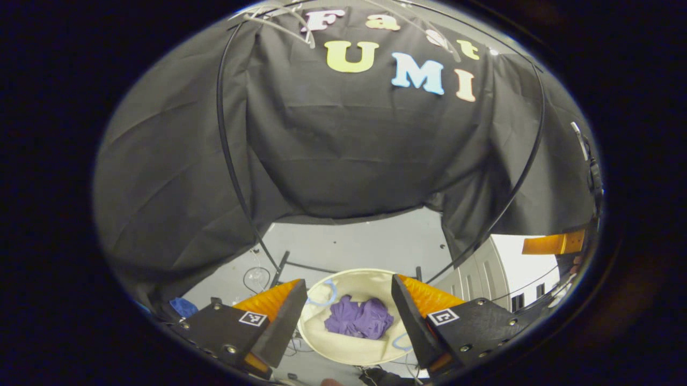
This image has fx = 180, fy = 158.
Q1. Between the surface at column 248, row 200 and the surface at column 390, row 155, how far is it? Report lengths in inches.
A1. 40 in

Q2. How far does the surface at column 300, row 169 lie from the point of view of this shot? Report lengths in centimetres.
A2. 109 cm

